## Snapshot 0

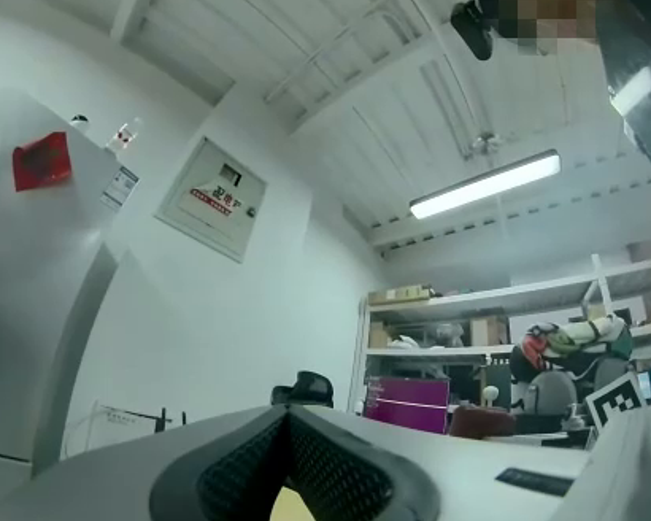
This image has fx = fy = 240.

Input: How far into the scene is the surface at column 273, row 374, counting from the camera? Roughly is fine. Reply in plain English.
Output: The camera sees the surface at column 273, row 374 at a depth of 1.2 m.
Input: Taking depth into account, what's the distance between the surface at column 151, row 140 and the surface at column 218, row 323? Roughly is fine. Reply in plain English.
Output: The actual distance between the surface at column 151, row 140 and the surface at column 218, row 323 is close to 1.1 m.
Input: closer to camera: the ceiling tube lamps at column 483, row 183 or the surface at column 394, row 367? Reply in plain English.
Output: Between the ceiling tube lamps at column 483, row 183 and the surface at column 394, row 367, the one closer to the camera is the ceiling tube lamps at column 483, row 183.
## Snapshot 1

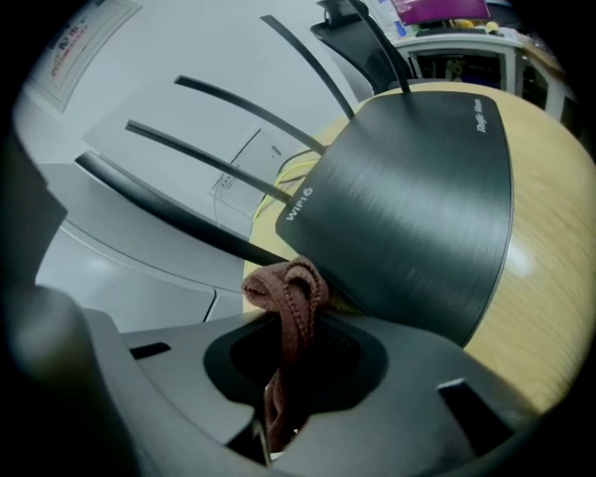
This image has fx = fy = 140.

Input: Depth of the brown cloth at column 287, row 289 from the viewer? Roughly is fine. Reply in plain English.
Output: The z-distance from the camera to the brown cloth at column 287, row 289 is 0.1 m.
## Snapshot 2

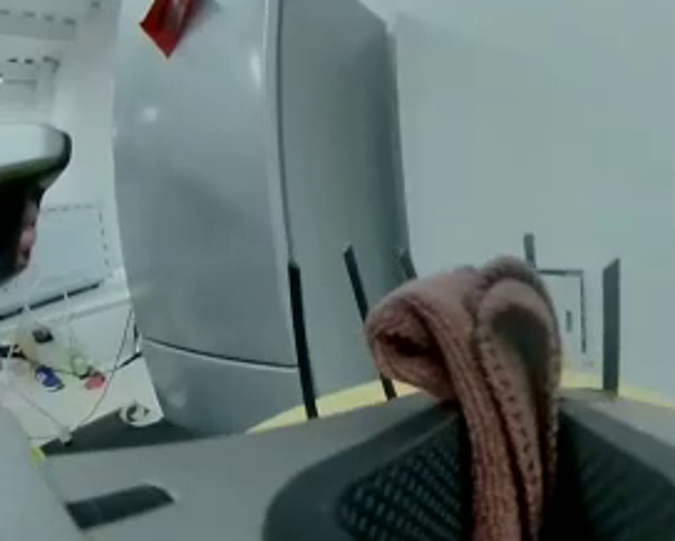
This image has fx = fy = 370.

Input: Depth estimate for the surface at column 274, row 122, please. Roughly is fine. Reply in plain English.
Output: From the viewpoint of this photo, the surface at column 274, row 122 is 0.7 m away.
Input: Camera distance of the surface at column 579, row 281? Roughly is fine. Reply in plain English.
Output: Relative to the camera, the surface at column 579, row 281 sits at a depth of 0.6 m.
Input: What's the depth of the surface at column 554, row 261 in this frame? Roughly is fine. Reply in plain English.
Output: The camera sees the surface at column 554, row 261 at a depth of 0.6 m.
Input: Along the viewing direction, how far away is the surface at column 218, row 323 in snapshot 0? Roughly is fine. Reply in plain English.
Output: The camera sees the surface at column 218, row 323 in snapshot 0 at a depth of 1.0 m.
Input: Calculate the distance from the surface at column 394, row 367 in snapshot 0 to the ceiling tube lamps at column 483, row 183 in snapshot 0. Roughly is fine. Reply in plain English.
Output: Going straight from the surface at column 394, row 367 in snapshot 0 to the ceiling tube lamps at column 483, row 183 in snapshot 0 covers 2.0 m.
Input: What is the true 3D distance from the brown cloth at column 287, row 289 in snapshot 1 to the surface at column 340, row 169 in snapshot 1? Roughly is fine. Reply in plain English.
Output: The surface at column 340, row 169 in snapshot 1 lies at a distance from the brown cloth at column 287, row 289 in snapshot 1 of about 0.1 m.
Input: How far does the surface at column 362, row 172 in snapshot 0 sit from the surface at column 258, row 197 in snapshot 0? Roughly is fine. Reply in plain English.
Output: The distance separating the surface at column 258, row 197 in snapshot 0 and the surface at column 362, row 172 in snapshot 0 is roughly 1.3 m.
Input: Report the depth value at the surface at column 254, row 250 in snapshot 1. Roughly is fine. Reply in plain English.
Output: Looking through the camera, the surface at column 254, row 250 in snapshot 1 is about 0.1 m away.
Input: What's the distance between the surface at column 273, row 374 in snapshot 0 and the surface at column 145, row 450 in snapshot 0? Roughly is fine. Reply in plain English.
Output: From the surface at column 273, row 374 in snapshot 0 to the surface at column 145, row 450 in snapshot 0 it is 1.3 m.
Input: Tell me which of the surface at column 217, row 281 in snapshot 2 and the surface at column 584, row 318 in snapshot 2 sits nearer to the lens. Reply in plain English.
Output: Between the surface at column 217, row 281 in snapshot 2 and the surface at column 584, row 318 in snapshot 2, the one more in the foreground is the surface at column 584, row 318 in snapshot 2.
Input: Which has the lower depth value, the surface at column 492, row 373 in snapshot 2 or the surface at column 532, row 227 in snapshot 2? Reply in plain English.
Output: Of the surface at column 492, row 373 in snapshot 2 and the surface at column 532, row 227 in snapshot 2, the one in front from the camera's view is the surface at column 492, row 373 in snapshot 2.
